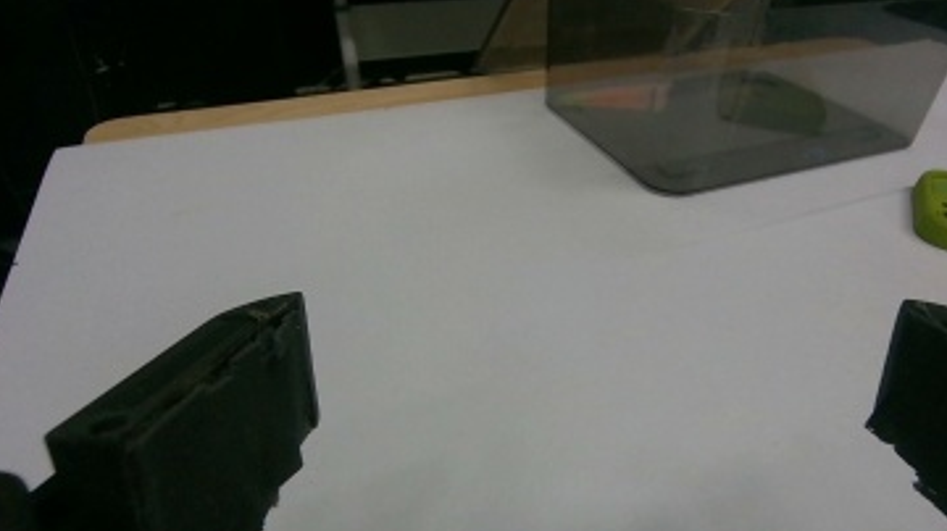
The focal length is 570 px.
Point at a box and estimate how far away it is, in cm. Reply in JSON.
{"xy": [729, 80], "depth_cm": 28.7}
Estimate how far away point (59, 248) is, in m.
0.264
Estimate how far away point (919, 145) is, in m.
0.399
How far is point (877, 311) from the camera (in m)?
0.254
